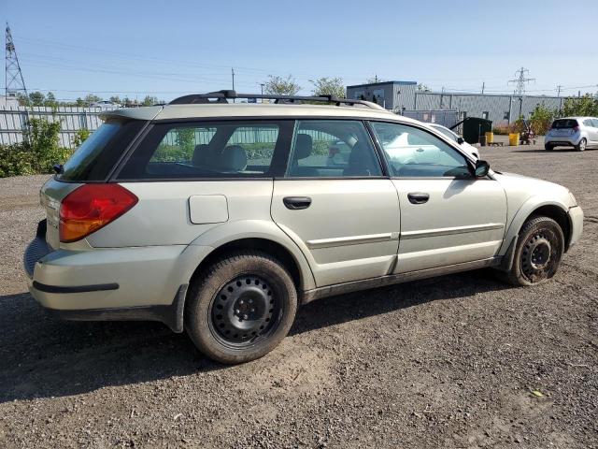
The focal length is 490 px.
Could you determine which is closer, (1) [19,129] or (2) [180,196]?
(2) [180,196]

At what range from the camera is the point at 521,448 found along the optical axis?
2.51 meters

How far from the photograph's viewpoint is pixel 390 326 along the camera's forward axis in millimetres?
3957

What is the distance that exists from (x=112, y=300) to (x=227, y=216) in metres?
0.87

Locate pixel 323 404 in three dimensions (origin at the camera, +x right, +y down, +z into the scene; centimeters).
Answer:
(15, 107, 290)

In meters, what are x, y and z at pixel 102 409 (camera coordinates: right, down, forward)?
(-1.15, 1.08, 2.84)

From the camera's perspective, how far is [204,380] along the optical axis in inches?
125

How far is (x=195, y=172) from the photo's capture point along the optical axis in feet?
10.7

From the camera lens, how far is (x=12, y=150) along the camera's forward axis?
14664 mm

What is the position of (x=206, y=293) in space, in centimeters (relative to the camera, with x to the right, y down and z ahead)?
(-60, 44, 315)

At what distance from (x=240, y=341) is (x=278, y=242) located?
74cm

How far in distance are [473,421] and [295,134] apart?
2200 millimetres

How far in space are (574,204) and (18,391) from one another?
504cm

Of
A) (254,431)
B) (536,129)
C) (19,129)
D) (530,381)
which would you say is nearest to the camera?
(254,431)

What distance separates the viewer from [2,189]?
11.6 metres

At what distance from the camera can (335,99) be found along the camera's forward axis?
416 cm

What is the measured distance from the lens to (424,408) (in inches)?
112

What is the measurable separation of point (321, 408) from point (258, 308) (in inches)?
32.6

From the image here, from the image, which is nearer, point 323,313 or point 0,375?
point 0,375

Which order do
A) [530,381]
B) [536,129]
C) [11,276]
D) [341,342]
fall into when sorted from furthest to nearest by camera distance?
[536,129], [11,276], [341,342], [530,381]

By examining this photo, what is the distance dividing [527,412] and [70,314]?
2.77m

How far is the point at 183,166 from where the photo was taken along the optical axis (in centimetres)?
337

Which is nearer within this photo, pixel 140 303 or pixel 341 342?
pixel 140 303
